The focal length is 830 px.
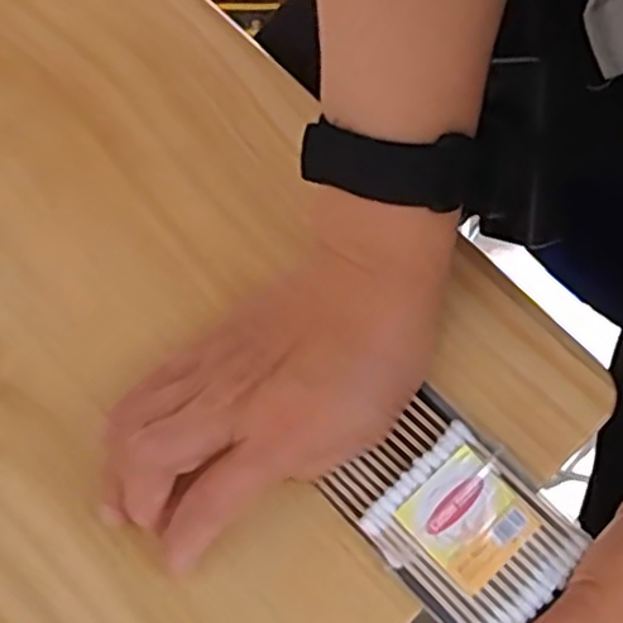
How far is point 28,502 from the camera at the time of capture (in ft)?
1.16

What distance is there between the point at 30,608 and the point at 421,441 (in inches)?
6.45

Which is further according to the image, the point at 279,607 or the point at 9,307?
the point at 9,307

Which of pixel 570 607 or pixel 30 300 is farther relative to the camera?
pixel 30 300

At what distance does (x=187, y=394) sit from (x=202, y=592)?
0.07m

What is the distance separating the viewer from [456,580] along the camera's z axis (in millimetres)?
310

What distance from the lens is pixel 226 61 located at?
0.42 m

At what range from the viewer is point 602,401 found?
33.1 cm

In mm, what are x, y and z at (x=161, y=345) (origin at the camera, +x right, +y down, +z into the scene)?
(-60, 14, 355)

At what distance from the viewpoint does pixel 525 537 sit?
310mm

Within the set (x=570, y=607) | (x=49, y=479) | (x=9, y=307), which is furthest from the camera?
(x=9, y=307)

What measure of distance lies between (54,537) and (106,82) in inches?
8.62

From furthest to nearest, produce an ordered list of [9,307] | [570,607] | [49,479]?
1. [9,307]
2. [49,479]
3. [570,607]

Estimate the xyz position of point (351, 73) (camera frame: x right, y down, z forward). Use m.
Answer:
(0.014, -0.078, 0.276)

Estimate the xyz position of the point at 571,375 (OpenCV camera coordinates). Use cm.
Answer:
(10.9, 2.7, 33.6)

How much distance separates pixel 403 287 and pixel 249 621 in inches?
5.45

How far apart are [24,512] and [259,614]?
0.344 ft

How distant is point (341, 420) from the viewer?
308mm

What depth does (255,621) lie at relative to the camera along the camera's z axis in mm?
320

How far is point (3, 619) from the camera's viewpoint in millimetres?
342

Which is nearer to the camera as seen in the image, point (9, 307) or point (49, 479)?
point (49, 479)

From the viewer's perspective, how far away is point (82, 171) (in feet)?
1.34

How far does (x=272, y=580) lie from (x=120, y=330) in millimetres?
123
